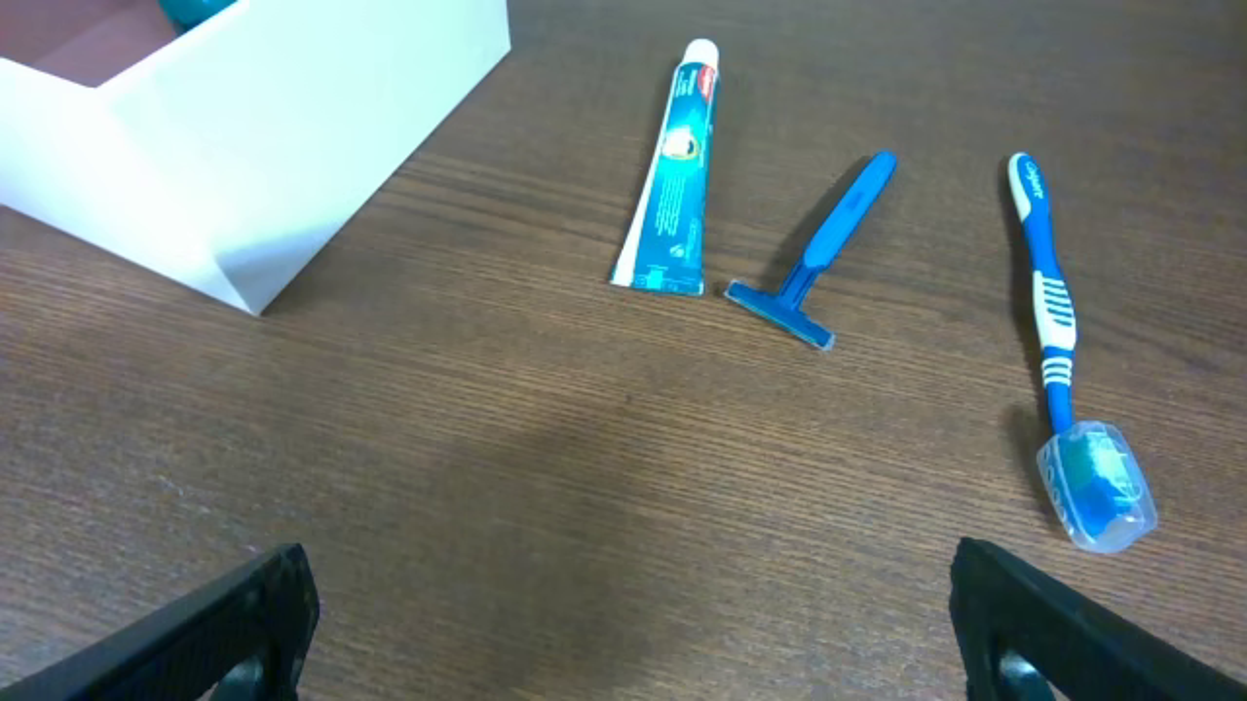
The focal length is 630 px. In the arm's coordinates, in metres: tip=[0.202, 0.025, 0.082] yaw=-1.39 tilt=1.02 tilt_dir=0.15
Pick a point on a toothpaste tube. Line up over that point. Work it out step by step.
Toothpaste tube: at (659, 259)
Where the gripper would land: (598, 665)
Gap right in the image ≈ 0.019 m
Gap up in the image ≈ 0.139 m
Image right, in the arm's axes = (cos(yaw), sin(yaw)) = (cos(-1.39), sin(-1.39)) = (0.180, -0.984)
Image up, in the arm's axes = (-sin(yaw), cos(yaw)) = (0.984, 0.180)
Move = gap right · image right + gap up · image up = 0.019 · (0.180, -0.984) + 0.139 · (0.984, 0.180) = (0.140, 0.006) m
Goal = tip + move = (0.202, 0.025) + (0.140, 0.006) = (0.342, 0.031) m
Length of the move = √(0.140² + 0.006²) = 0.140 m
Lined up already (within 0.02 m)? 0.140 ≥ 0.02, so no
